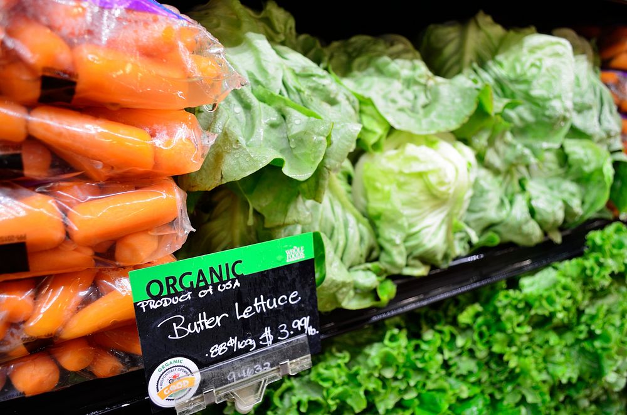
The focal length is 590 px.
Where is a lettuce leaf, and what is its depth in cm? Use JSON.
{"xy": [399, 88], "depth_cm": 56.2}
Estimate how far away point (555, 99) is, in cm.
63.2
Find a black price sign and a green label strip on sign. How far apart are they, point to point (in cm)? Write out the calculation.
Black price sign: pixel (222, 310), depth ≈ 38.1 cm
Green label strip on sign: pixel (219, 266), depth ≈ 37.2 cm
Gap in the image plane ≈ 2.9 cm
Depth gap = 38.1 - 37.2 = 0.9 cm
Straight-line distance = √(gap in the image plane² + depth gap²) = √(2.9² + 0.9²) = 3.0 cm
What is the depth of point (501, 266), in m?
0.631
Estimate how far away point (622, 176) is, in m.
0.770
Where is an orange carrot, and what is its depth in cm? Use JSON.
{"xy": [92, 137], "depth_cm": 31.2}
